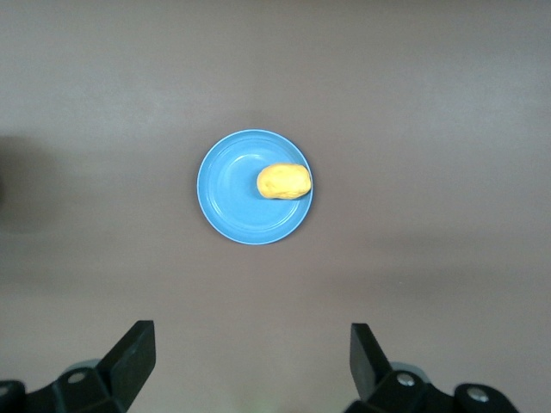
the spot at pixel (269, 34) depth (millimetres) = 556
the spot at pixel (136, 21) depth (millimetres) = 557
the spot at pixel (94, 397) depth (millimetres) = 97
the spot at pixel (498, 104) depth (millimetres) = 567
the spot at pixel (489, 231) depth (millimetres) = 601
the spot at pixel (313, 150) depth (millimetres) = 585
